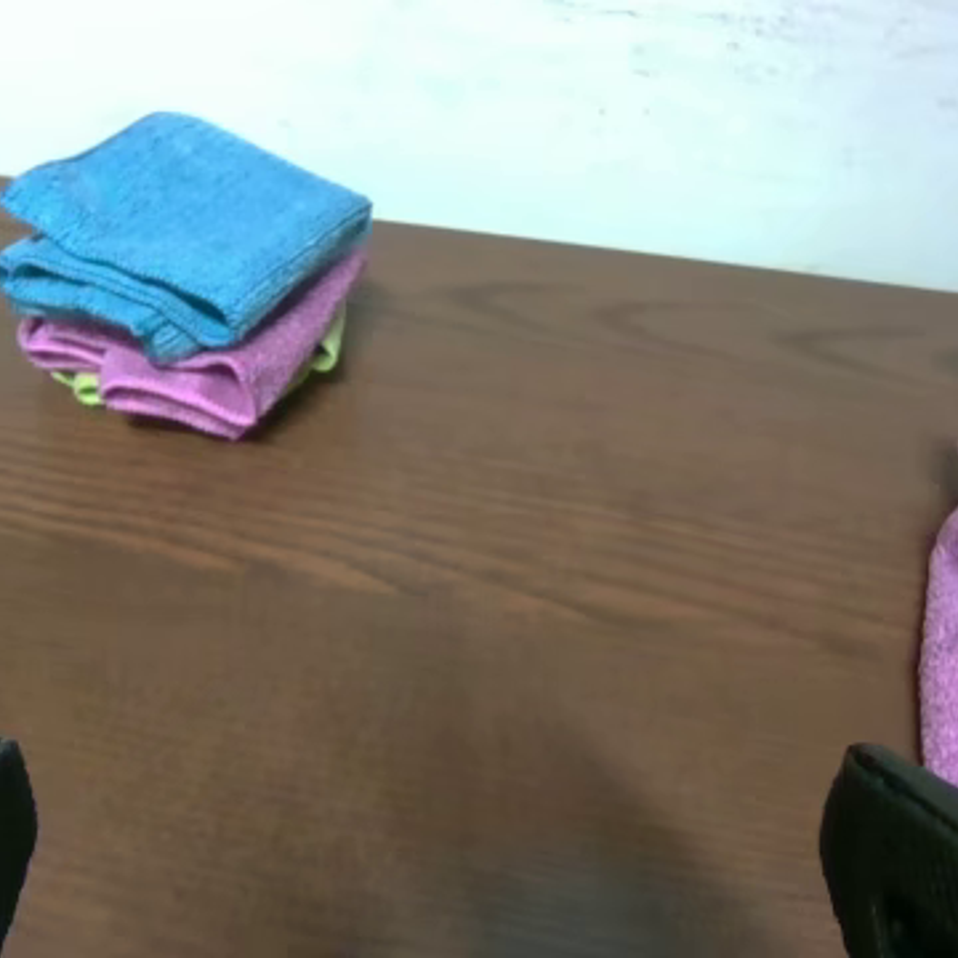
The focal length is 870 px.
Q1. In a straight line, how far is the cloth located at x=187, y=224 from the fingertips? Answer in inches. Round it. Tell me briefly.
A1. Looks like 13 inches.

